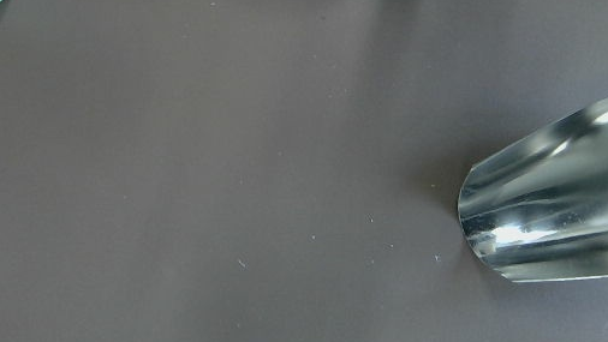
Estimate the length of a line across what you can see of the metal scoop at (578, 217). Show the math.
Real span: about 9.3 cm
Edges: (570, 115), (583, 279)
Span in pixels = sqrt((583 - 570)^2 + (279 - 115)^2) = 165 px
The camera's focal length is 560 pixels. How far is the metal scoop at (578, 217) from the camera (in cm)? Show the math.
Distance from the camera = focal length * real span / span in pixels = 560 * 9.3 / 165 = 31.6 cm
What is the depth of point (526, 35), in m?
0.366
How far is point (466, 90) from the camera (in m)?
0.360
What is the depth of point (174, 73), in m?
0.376
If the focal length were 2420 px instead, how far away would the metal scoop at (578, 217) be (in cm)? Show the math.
Distance from the camera = focal length * real span / span in pixels = 2420 * 9.3 / 165 = 136.4 cm
